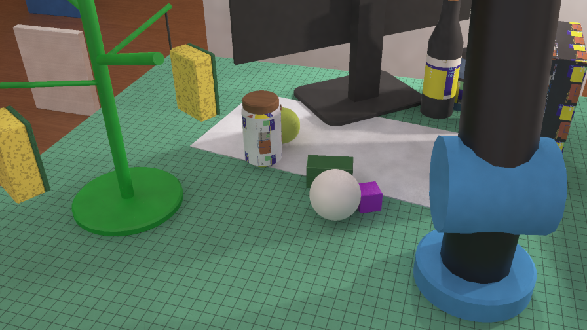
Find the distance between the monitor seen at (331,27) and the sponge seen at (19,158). 57.4 cm.
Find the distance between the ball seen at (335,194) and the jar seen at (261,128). 18.0 cm.
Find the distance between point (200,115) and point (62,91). 182.0 cm.
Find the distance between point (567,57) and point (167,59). 86.5 cm.
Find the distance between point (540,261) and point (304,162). 37.8 cm.
